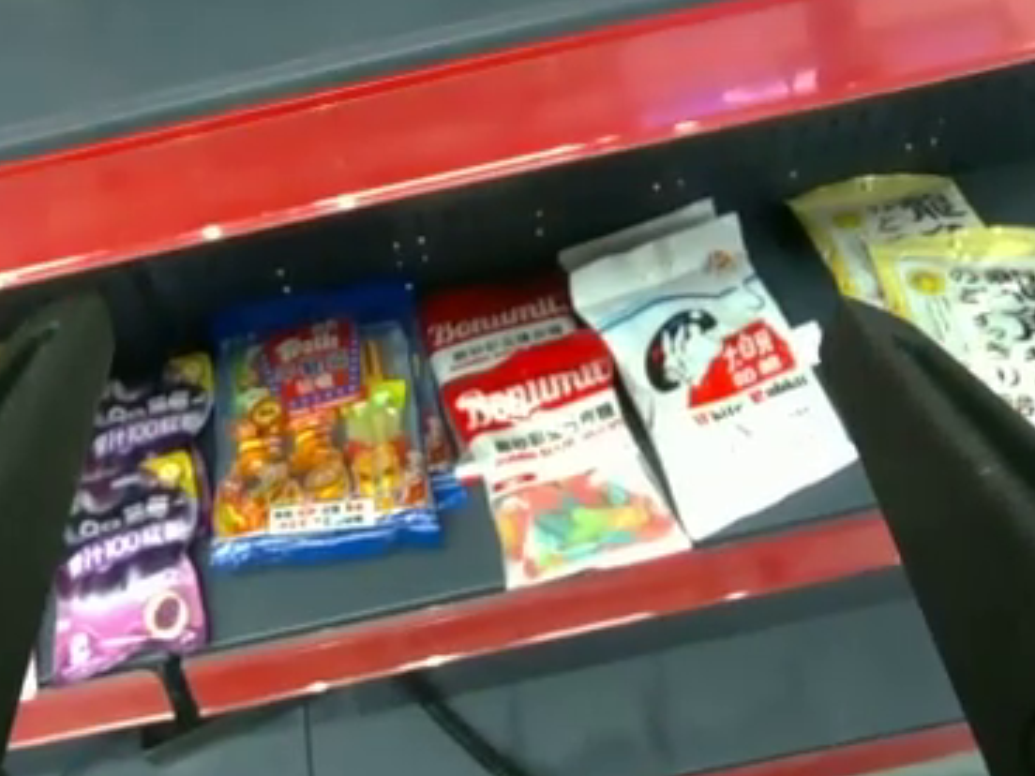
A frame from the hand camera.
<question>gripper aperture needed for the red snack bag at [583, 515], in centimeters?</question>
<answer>Roughly 10.7cm</answer>
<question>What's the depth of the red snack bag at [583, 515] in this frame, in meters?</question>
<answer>Roughly 0.638m</answer>
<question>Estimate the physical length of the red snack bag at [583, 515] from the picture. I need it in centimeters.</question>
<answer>Roughly 16.4cm</answer>
